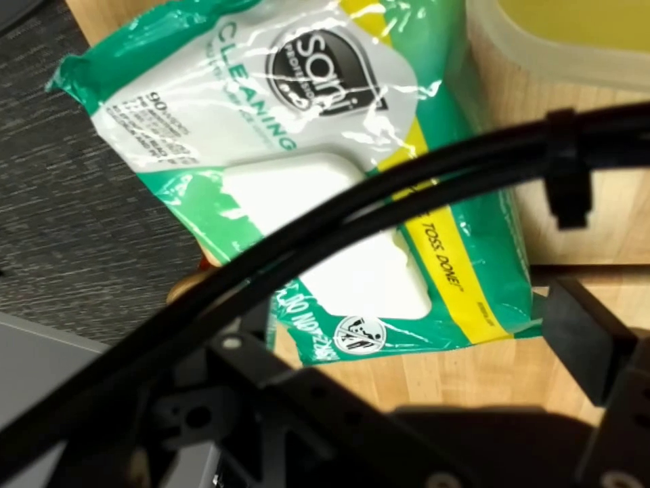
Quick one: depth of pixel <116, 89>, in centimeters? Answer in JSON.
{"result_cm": 18.7}
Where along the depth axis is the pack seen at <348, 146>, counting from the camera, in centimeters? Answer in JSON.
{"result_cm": 17.7}
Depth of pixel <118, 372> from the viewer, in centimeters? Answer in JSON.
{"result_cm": 8.9}
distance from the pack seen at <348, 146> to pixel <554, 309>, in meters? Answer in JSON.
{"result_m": 0.087}
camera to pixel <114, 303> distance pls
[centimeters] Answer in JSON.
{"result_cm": 219.4}
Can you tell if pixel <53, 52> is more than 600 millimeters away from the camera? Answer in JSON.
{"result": true}
